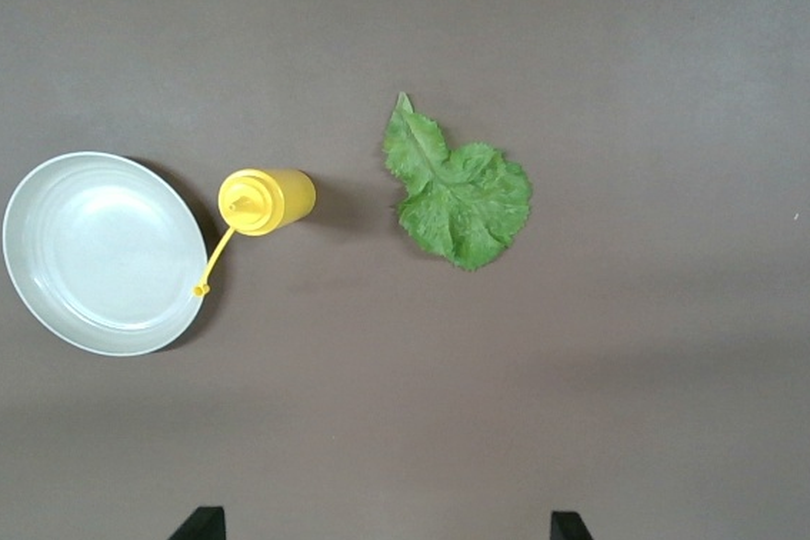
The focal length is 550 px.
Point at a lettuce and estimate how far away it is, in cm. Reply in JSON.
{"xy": [457, 193], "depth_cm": 51.7}
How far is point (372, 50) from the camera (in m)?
0.497
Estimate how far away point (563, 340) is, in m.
0.565
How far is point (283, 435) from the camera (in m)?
0.603
